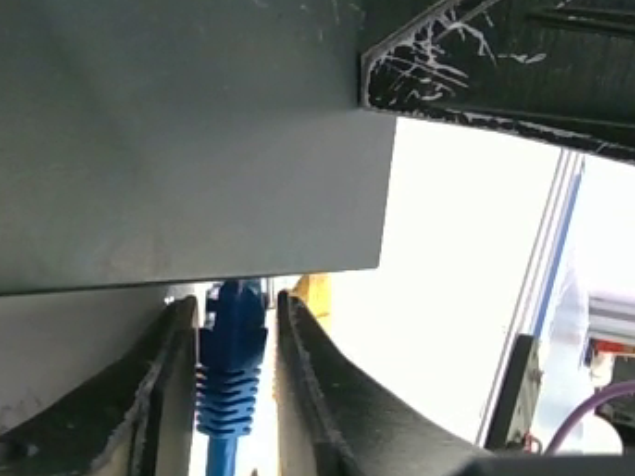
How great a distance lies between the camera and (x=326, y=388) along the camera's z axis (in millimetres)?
97

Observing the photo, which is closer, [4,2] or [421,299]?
[4,2]

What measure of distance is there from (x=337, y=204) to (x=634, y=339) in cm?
71.7

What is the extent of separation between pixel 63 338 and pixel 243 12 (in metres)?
0.06

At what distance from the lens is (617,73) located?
146mm

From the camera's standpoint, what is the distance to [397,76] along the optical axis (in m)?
0.15

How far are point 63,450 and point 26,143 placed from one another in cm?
3.4

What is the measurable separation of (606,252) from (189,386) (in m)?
0.67

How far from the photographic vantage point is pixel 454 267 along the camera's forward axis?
337 millimetres

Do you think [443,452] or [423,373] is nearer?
[443,452]

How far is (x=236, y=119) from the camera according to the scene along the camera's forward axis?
11.6 cm

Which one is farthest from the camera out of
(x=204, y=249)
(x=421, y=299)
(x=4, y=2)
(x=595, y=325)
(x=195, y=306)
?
(x=595, y=325)

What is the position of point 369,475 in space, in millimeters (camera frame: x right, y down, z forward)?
(4, 21, 65)

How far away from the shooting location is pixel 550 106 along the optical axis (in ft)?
0.49

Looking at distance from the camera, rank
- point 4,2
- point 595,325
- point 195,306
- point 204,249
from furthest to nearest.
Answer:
point 595,325
point 195,306
point 204,249
point 4,2

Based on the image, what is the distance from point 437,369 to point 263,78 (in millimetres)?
237

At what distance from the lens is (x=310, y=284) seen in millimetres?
171

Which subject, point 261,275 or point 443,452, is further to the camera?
point 261,275

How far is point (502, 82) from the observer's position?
149 millimetres

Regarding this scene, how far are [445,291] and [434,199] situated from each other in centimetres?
5.3

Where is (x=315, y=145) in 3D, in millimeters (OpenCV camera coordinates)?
(-1, -18, 142)

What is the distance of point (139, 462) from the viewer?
0.09m

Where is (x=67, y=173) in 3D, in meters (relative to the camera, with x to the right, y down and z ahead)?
(-0.030, -0.008, 0.085)
